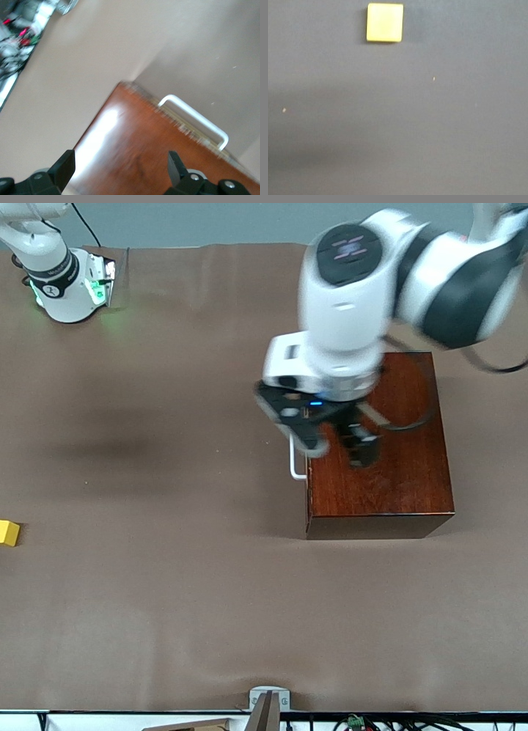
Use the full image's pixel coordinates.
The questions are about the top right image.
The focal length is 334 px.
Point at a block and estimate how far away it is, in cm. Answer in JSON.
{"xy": [386, 22], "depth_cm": 48.0}
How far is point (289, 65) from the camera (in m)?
0.52
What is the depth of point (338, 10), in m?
0.50
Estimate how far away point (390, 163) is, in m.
0.57
